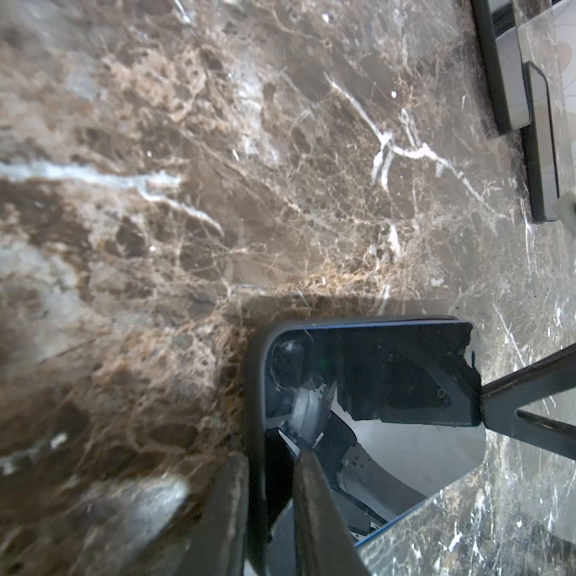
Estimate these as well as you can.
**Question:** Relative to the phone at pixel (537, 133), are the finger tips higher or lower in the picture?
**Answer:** The finger tips are lower in the picture.

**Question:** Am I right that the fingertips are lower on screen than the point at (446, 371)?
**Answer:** Yes.

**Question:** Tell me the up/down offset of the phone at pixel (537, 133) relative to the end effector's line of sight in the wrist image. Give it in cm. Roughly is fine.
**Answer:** A correction of 7 cm up.

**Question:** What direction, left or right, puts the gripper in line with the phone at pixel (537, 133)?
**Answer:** Easy: right.

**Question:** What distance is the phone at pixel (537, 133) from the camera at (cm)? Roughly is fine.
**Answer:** Roughly 32 cm from the viewpoint.

